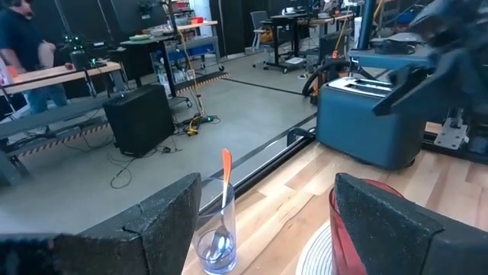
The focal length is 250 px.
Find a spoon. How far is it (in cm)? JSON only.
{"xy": [223, 236], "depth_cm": 36.1}
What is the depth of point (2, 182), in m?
2.317
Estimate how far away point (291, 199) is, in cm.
54.2
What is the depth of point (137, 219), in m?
0.065
